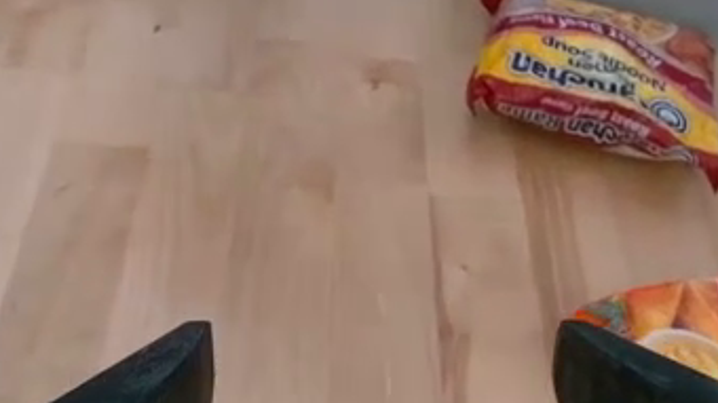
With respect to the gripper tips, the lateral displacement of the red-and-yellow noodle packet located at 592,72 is 12 centimetres right.
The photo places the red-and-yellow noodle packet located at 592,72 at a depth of 34 centimetres.
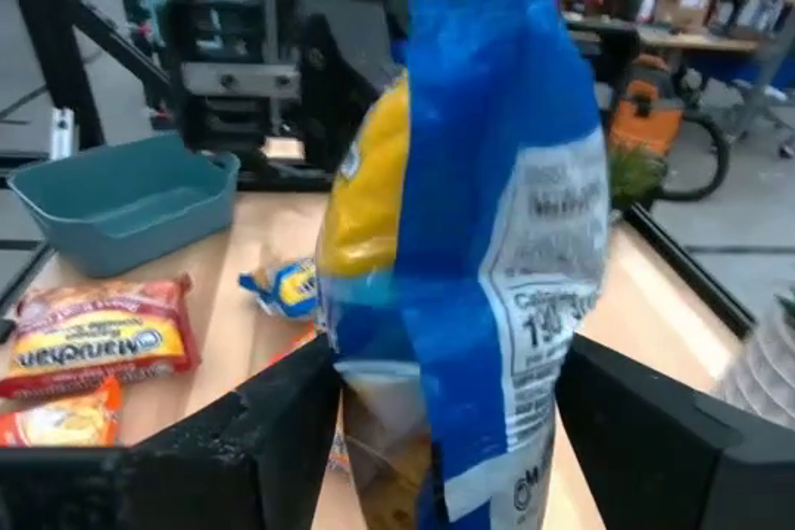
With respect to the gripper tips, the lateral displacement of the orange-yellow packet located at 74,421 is 23 centimetres left.
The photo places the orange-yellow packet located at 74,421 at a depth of 32 centimetres.
